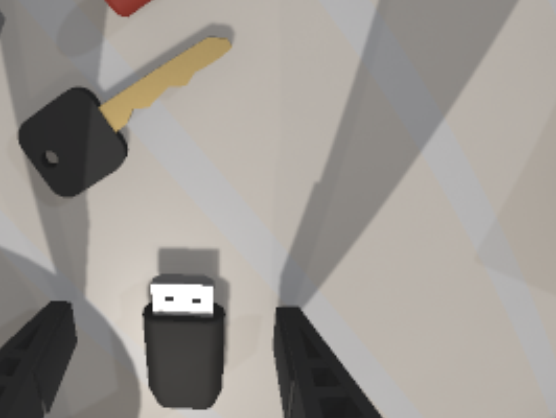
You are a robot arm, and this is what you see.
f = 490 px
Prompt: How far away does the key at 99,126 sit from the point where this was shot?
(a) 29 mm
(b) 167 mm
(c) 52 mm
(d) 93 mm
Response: (d)

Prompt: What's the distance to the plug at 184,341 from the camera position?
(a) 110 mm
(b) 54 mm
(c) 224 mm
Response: (a)

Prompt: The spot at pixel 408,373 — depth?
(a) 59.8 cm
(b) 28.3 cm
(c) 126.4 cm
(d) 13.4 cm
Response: (d)

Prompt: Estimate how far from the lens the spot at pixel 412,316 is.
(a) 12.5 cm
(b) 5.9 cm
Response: (a)

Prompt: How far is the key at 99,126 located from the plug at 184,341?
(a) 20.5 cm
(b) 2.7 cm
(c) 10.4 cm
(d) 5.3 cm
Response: (d)

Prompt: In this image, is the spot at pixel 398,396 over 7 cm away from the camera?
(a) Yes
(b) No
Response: (a)

